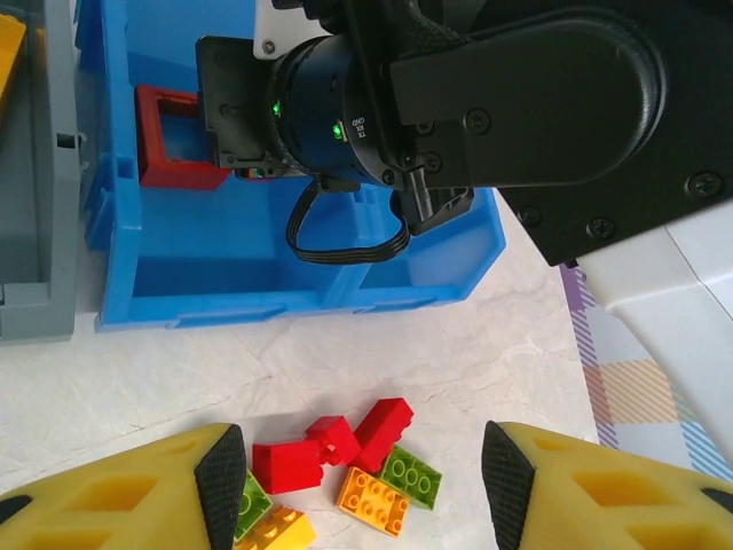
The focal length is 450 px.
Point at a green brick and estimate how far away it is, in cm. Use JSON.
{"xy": [406, 472], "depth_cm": 37.6}
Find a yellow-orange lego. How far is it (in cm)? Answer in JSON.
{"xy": [368, 499], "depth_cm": 35.1}
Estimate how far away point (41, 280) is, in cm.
25.7
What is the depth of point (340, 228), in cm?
31.1
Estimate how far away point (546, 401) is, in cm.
55.8
